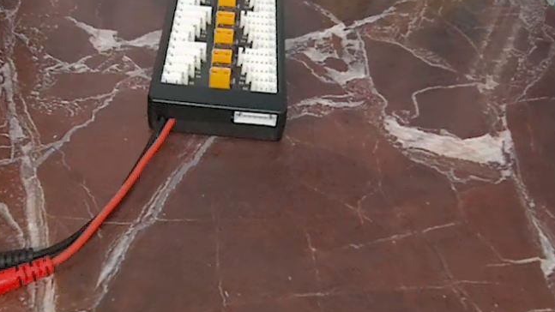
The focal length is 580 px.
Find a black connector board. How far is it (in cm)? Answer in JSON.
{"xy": [218, 72], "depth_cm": 29.2}
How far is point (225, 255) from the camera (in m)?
0.24
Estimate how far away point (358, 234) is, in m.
0.25
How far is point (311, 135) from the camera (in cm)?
29.4
